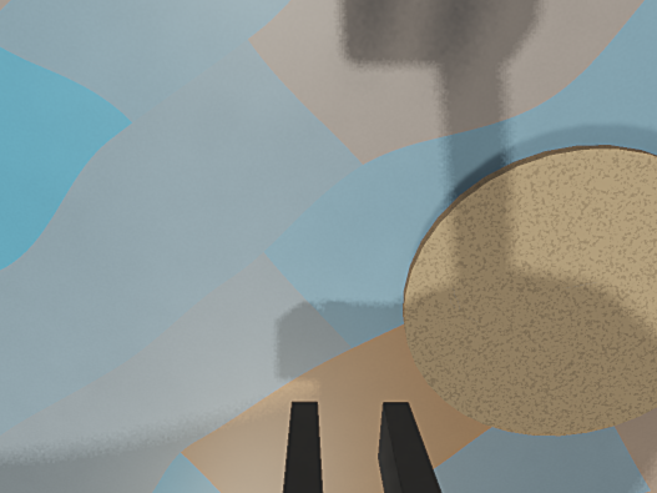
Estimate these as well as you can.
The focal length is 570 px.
pixel <81, 59>/pixel <501, 342> farther from lens - Pixel <501, 342>.
farther one between the coaster at <562, 291> and pixel <458, 6> - The coaster at <562, 291>.
viewer distance to pixel <1, 136> - 156mm.
larger camera distance pixel <564, 451> or pixel <72, 23> - Pixel <564, 451>.
distance camera to pixel <167, 205> - 165mm.
distance from pixel <501, 342> to the coaster at <562, 291> - 24mm.
